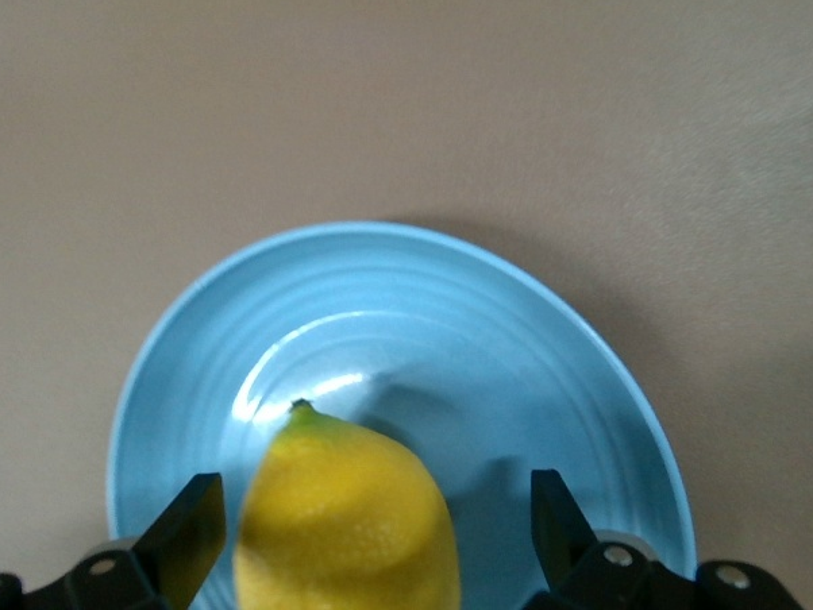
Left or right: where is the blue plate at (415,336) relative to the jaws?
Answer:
right
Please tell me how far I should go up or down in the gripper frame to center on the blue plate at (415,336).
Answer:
1.7 inches up
